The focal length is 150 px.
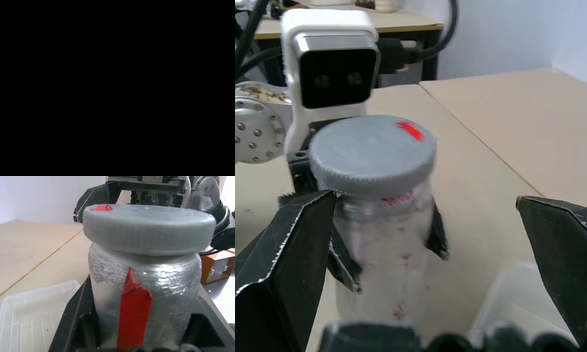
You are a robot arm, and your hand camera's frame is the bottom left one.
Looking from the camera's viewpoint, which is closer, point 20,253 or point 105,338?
point 105,338

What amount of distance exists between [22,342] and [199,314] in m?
0.221

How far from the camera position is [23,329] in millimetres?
204

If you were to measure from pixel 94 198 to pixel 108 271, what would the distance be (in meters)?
0.074

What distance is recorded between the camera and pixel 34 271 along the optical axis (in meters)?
0.333

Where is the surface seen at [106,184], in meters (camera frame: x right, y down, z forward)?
(-0.010, -0.072, 0.128)

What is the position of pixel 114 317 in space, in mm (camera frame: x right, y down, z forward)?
(-1, 21, 58)

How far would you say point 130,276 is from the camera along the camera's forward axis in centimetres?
5.6

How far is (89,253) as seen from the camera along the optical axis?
0.063 metres

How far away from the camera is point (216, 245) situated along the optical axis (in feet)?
0.917

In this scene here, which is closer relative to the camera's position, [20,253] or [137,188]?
[137,188]

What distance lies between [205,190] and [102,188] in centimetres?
16.8

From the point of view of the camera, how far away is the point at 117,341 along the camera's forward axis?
60 mm

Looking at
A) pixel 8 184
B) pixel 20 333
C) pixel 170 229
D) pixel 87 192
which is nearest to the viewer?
pixel 170 229

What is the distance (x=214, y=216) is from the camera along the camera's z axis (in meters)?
0.248

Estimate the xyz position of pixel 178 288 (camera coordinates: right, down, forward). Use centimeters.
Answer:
(2.4, 0.9, 5.7)

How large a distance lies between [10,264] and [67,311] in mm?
379

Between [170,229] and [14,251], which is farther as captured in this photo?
[14,251]

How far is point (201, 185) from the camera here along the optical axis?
0.657 ft

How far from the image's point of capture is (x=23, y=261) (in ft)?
1.204

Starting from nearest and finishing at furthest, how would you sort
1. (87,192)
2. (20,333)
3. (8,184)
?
(87,192)
(20,333)
(8,184)

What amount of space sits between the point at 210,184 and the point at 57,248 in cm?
40.1

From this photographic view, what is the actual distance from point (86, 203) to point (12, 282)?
29.4cm
